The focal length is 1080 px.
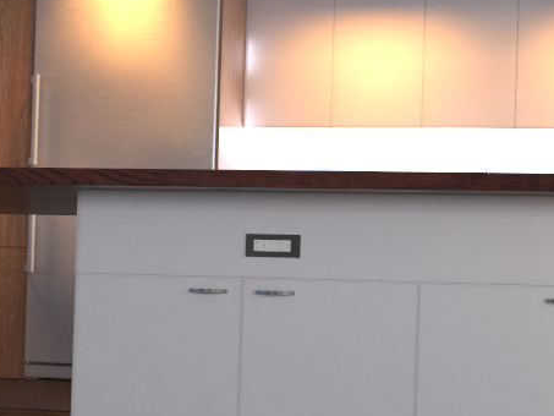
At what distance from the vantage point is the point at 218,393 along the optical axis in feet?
10.4

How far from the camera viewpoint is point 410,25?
5.86 metres

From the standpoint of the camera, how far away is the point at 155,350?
3.21 m

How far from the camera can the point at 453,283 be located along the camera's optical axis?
3079mm

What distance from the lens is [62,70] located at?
218 inches

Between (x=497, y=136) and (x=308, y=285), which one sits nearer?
(x=308, y=285)

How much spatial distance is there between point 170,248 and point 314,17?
118 inches

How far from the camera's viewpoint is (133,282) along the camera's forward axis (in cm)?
324

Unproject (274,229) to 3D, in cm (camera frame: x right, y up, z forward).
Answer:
(-1, -6, 318)

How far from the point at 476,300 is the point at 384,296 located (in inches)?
10.3

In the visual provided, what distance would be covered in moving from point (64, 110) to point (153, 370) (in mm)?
2601

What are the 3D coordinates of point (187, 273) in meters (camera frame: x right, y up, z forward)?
(-0.27, -0.20, 3.22)

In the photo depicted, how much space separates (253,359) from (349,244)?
0.44m

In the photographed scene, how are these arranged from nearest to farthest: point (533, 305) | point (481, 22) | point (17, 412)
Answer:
point (533, 305)
point (17, 412)
point (481, 22)

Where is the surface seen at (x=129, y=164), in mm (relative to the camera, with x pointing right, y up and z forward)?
(-734, 212, 5419)

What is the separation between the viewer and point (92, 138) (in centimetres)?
547

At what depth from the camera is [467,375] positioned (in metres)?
3.05

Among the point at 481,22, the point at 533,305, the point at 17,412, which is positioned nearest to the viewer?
the point at 533,305

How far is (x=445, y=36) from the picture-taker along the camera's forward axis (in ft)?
19.1

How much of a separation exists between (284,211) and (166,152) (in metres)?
2.31

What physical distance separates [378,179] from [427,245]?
25 cm

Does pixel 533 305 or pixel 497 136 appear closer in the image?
pixel 533 305

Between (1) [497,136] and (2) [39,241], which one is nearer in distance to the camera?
(2) [39,241]
